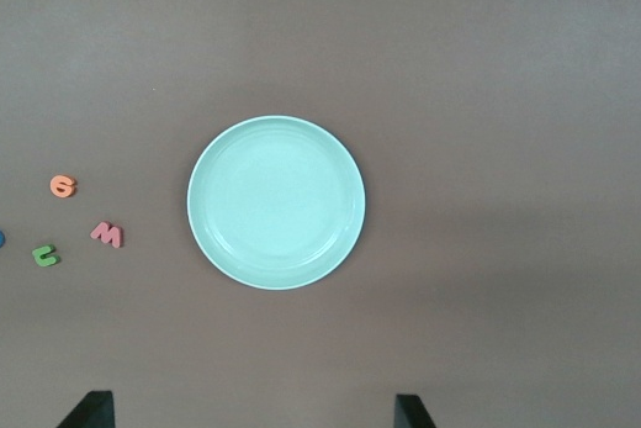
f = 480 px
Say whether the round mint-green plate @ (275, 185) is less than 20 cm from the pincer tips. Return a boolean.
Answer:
false
